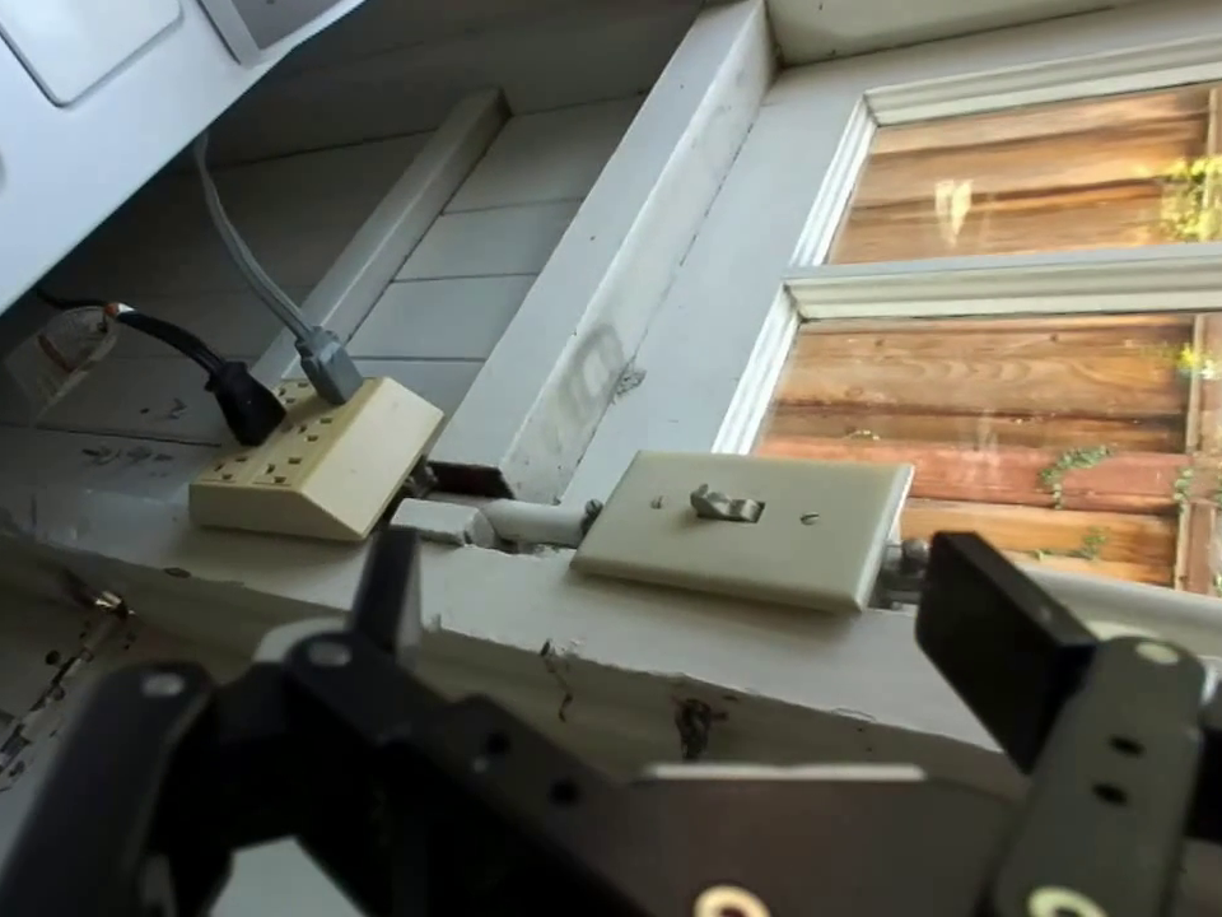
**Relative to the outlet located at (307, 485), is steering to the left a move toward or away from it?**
toward

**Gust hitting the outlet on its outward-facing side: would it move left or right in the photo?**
right

